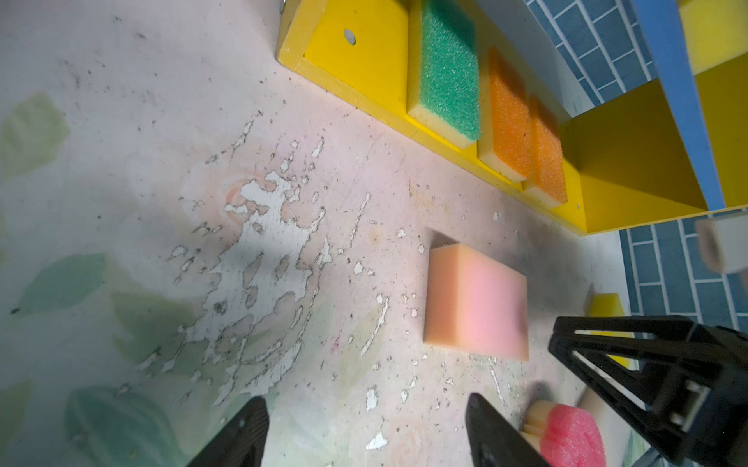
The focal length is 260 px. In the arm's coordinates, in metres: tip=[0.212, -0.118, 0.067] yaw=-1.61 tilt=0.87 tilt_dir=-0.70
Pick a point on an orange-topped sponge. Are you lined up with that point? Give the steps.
Orange-topped sponge: at (509, 117)
Spot straight below the gripper: (294, 374)
Offset right in the picture ≈ 0.201 m
Offset up in the picture ≈ 0.211 m
Picture right, in the arm's axes = (cos(yaw), sin(yaw)) = (cos(-1.61), sin(-1.61)) = (-0.039, -0.999)
Picture up, in the arm's axes = (-sin(yaw), cos(yaw)) = (0.999, -0.039)
Move = offset right · picture right + offset up · picture up = 0.201 · (-0.039, -0.999) + 0.211 · (0.999, -0.039) = (0.203, -0.209) m
New position = tip + move = (0.212, -0.118) + (0.203, -0.209) = (0.415, -0.327) m
Distance to move = √(0.203² + (-0.209)²) = 0.291 m
Lined up (within 0.02 m)? 0.291 ≥ 0.02, so no
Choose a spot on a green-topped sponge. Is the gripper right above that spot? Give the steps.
Green-topped sponge: at (445, 68)
Spot straight below the gripper: (294, 374)
Offset right in the picture ≈ 0.099 m
Offset up in the picture ≈ 0.207 m
Picture right, in the arm's axes = (cos(yaw), sin(yaw)) = (cos(-1.61), sin(-1.61)) = (-0.039, -0.999)
Picture up, in the arm's axes = (-sin(yaw), cos(yaw)) = (0.999, -0.039)
Move = offset right · picture right + offset up · picture up = 0.099 · (-0.039, -0.999) + 0.207 · (0.999, -0.039) = (0.203, -0.107) m
New position = tip + move = (0.212, -0.118) + (0.203, -0.107) = (0.415, -0.225) m
Distance to move = √(0.203² + (-0.107)²) = 0.229 m
Lined up (within 0.02 m)? 0.229 ≥ 0.02, so no
